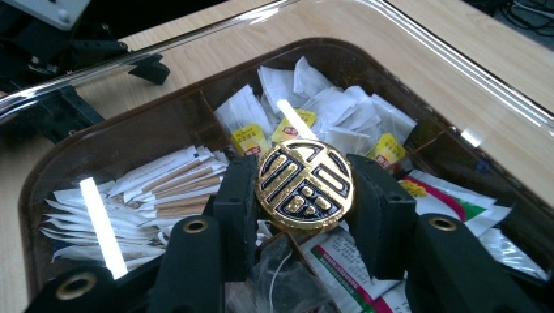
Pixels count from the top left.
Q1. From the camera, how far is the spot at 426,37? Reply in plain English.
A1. The depth at the spot at 426,37 is 0.329 m.

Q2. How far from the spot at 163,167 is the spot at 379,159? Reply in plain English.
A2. The straight-line distance between the spot at 379,159 and the spot at 163,167 is 0.157 m.

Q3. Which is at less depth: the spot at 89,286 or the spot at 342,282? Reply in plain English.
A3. Between the spot at 89,286 and the spot at 342,282, the one that comes first in depth is the spot at 89,286.

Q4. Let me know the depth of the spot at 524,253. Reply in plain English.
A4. In camera coordinates, the spot at 524,253 has a depth of 0.165 m.

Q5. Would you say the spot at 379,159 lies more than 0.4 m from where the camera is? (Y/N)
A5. N

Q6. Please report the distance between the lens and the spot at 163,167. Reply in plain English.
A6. Relative to the camera, the spot at 163,167 sits at a depth of 0.205 m.

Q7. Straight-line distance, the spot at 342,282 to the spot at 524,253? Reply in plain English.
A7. The Euclidean distance from the spot at 342,282 to the spot at 524,253 measures 0.109 m.

